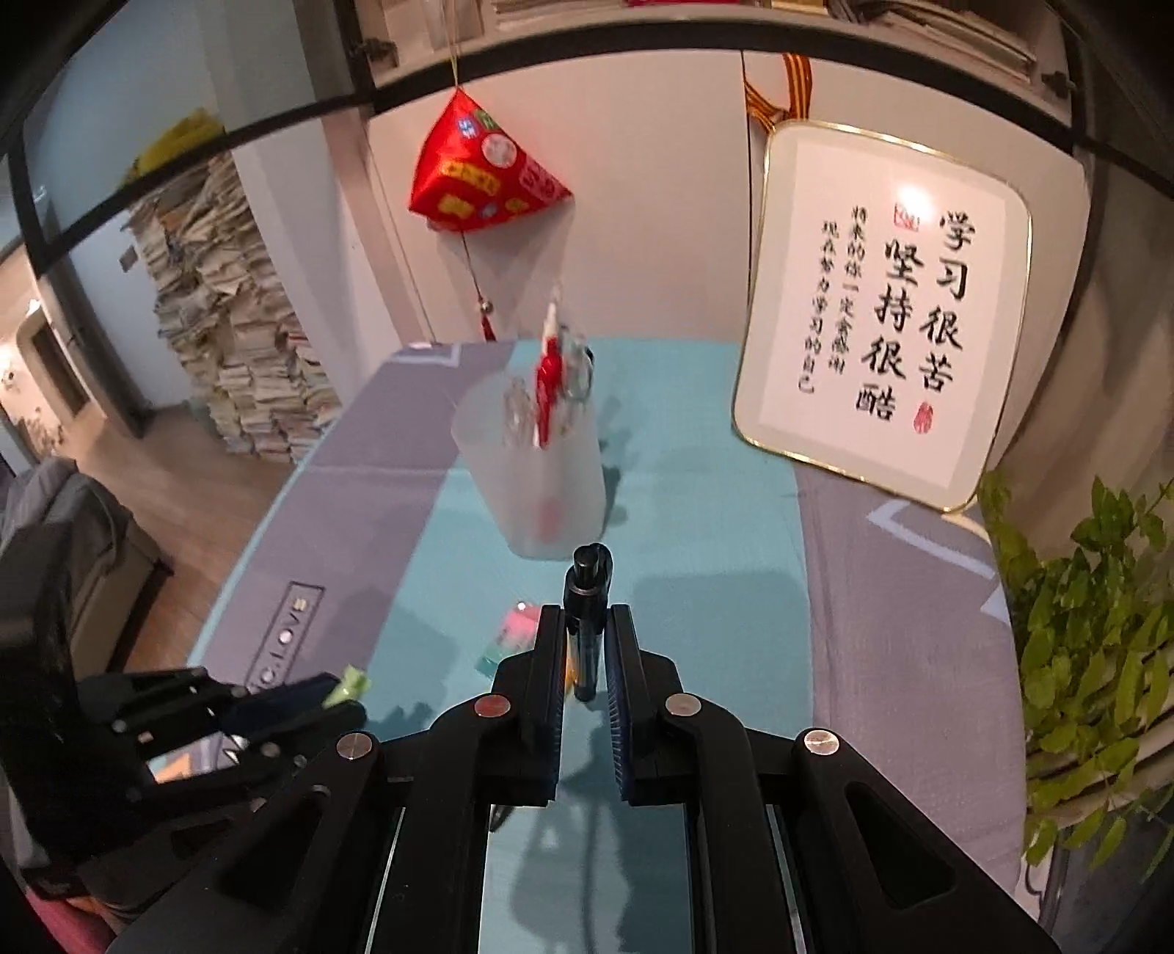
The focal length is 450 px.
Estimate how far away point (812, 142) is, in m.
0.197
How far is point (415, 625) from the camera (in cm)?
25.4
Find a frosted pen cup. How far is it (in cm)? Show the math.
Location: (544, 498)
Edge pixels: (479, 492), (597, 432)
Size in the image = √((597 − 479)² + (492 − 432)²) = 132 px
Physical size ≈ 7.0 cm
Depth = focal length × physical size ÷ size in the image = 450 × 7.0 ÷ 132 = 23.9 cm
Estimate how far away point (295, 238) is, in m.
0.534
